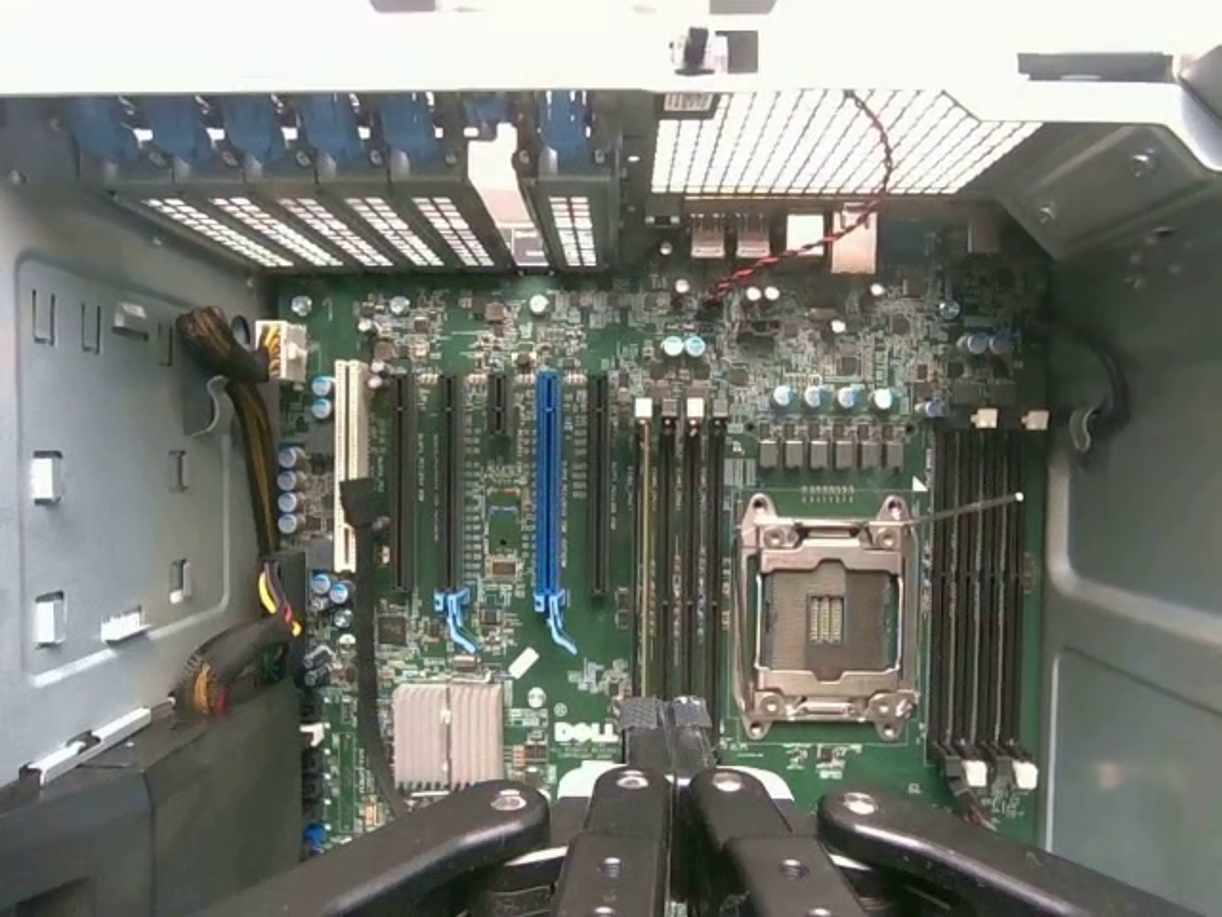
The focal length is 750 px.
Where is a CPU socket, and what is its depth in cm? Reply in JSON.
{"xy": [825, 631], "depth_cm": 31.5}
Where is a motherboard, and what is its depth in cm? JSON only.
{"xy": [659, 488], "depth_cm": 31.5}
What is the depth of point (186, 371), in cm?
26.6
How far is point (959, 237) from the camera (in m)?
0.303
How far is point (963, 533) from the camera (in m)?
0.312
